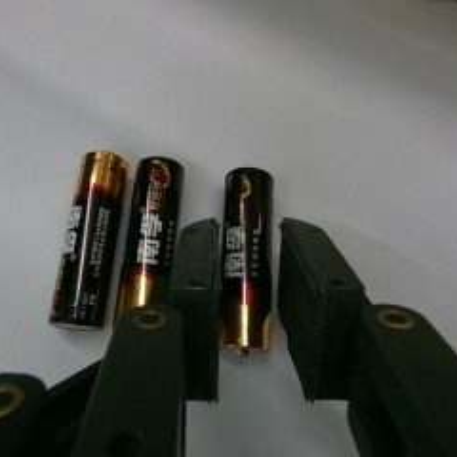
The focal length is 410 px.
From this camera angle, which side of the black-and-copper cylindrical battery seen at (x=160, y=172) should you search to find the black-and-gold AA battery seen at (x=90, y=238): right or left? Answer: left
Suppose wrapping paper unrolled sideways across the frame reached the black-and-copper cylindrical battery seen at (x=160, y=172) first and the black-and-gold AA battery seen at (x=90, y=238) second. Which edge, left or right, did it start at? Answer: right
